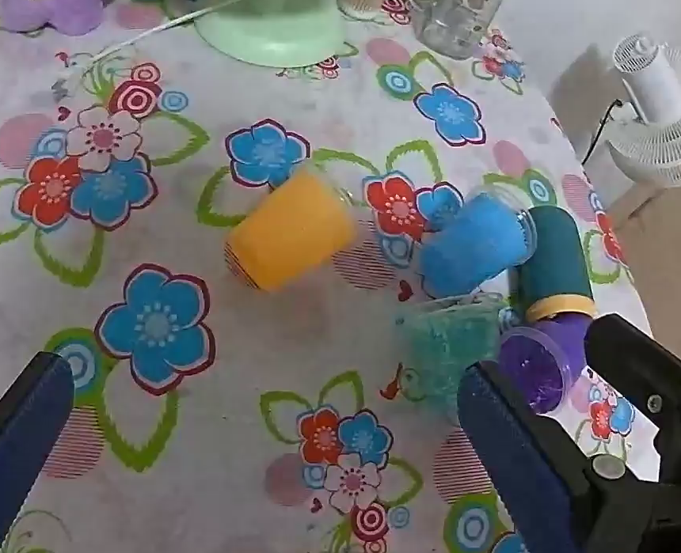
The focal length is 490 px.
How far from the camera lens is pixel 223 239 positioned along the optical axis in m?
0.374

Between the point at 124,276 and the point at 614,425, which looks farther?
the point at 614,425

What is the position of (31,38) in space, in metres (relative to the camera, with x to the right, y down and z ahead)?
(-0.330, -0.255, 0.402)

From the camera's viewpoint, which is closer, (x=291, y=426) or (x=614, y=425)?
(x=291, y=426)

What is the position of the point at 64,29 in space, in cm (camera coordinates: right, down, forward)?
(-29.0, -26.2, 41.0)

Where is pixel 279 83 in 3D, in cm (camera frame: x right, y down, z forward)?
(-5.9, -19.4, 46.2)

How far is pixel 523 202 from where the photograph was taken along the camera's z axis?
485 mm

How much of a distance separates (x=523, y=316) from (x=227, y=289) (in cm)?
26.0

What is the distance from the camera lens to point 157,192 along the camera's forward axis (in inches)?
14.74

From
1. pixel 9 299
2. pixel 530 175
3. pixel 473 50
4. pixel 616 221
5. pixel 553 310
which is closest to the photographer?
pixel 9 299

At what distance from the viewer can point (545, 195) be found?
50.2 cm

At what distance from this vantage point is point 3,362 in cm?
28.2

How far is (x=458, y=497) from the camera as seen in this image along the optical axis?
1.117 feet

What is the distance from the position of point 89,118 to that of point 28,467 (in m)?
0.388

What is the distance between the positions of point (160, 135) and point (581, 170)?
1.597 ft

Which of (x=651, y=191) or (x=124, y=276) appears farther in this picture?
(x=651, y=191)

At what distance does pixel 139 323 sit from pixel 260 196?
14.7 cm

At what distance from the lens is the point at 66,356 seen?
11.85 inches

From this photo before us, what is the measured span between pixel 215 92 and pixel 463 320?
0.311m

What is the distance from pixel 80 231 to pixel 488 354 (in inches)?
12.56

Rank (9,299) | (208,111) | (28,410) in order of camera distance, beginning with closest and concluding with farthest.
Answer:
(28,410), (9,299), (208,111)

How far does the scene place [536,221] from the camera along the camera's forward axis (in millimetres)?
418

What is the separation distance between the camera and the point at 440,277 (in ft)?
1.282
